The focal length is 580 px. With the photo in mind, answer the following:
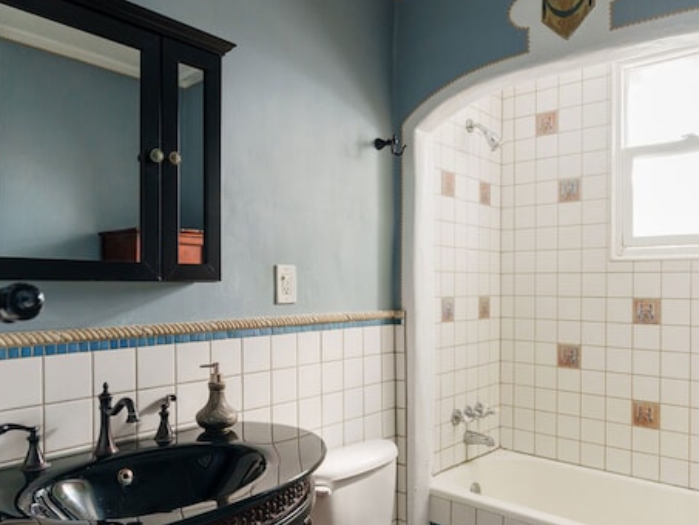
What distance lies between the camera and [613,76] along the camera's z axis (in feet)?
9.42

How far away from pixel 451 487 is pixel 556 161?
5.69 ft

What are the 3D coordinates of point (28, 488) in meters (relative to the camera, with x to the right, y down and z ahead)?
(-0.66, 0.46, 1.20)

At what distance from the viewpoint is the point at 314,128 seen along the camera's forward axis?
2.13 m

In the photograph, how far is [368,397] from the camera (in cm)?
230

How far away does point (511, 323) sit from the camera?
3214 mm

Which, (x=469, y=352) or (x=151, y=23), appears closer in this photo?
(x=151, y=23)

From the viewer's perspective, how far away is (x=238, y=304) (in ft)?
6.06

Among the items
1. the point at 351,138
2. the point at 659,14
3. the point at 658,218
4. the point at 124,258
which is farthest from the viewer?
the point at 658,218

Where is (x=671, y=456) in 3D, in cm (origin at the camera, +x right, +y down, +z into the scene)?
(150, 90, 269)

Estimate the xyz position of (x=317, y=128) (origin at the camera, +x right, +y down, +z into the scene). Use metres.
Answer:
(-0.12, -0.49, 2.14)

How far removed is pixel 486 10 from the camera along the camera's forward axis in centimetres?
223

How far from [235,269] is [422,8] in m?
1.39

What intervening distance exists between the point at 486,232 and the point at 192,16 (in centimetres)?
192

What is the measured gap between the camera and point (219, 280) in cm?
173

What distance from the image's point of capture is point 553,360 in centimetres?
306

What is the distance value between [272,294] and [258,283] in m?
0.07

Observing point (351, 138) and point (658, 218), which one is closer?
point (351, 138)

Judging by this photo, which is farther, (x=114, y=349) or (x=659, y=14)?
(x=659, y=14)

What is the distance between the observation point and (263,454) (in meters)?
1.42

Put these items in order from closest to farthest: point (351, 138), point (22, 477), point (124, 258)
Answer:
point (22, 477) < point (124, 258) < point (351, 138)

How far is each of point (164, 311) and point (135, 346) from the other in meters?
0.13

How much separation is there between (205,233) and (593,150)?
213 cm
